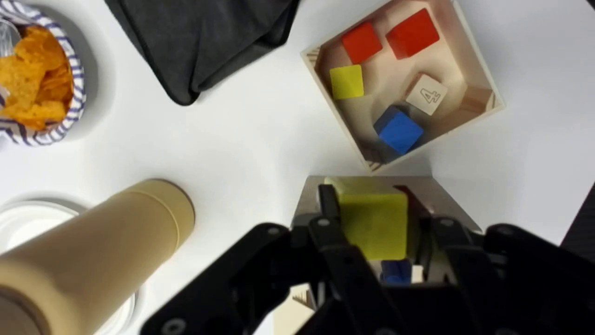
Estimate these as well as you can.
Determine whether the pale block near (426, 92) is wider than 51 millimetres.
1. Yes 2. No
2
